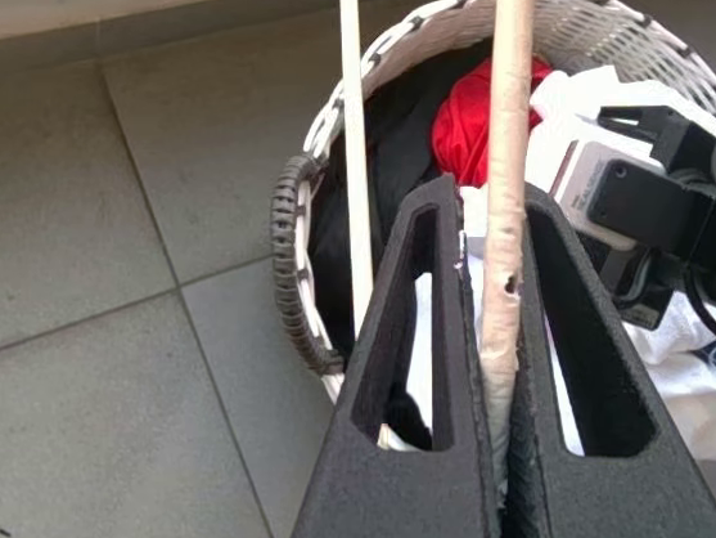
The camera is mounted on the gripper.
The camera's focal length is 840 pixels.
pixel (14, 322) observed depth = 0.748 m
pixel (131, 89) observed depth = 0.816 m
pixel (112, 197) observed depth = 0.795 m
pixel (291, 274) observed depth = 0.427 m
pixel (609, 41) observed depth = 0.629 m
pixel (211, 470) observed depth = 0.779 m
